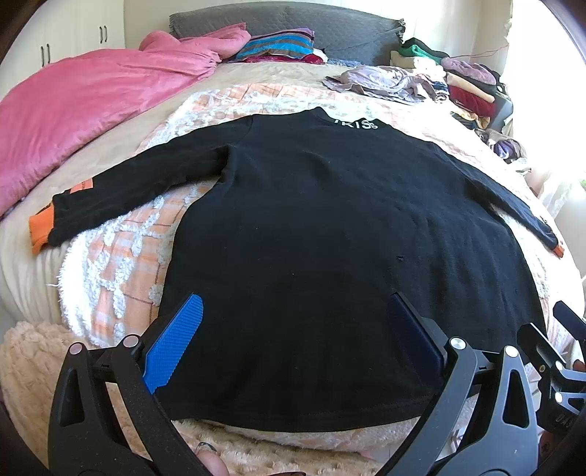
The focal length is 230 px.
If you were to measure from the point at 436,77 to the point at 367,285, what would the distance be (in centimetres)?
188.2

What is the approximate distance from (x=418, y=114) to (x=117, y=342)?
88.1 cm

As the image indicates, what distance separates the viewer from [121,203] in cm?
20.7

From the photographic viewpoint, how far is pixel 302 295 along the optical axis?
160 mm

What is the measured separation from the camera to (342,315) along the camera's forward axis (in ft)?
0.502

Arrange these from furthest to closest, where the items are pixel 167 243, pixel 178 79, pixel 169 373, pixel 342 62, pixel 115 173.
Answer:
pixel 342 62
pixel 178 79
pixel 115 173
pixel 167 243
pixel 169 373

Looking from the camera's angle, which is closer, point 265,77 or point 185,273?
point 185,273

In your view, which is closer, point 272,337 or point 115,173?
point 272,337

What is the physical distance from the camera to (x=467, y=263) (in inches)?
7.23

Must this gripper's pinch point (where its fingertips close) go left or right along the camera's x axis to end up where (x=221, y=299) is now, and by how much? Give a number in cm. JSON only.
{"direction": "left", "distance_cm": 5.1}

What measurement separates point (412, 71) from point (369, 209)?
176.0 centimetres

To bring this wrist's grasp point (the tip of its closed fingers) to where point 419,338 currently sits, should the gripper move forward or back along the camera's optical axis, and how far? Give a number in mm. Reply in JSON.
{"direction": "back", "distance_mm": 57}

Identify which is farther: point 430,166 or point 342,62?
point 342,62

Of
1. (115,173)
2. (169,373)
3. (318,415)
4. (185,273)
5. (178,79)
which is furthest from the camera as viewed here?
(178,79)

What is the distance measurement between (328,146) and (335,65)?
1.558 meters

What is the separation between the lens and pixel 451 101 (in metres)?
1.184

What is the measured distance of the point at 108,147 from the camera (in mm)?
348

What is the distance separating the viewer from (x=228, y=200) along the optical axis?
20.6 cm

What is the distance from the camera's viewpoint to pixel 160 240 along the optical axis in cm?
18.5

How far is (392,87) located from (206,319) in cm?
97.6

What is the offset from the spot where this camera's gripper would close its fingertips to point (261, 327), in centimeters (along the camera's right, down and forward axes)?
(-2.1, 3.0, 1.6)

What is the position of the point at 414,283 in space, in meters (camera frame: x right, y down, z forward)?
(0.103, 0.042, 0.169)

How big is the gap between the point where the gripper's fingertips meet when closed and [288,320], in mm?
32

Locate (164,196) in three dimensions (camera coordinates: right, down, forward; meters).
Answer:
(-0.148, -0.043, 0.228)

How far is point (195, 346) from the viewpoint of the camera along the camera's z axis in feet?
0.440

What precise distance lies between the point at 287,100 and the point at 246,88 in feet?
0.383

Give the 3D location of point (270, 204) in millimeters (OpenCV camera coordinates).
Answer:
(-20, -27, 210)
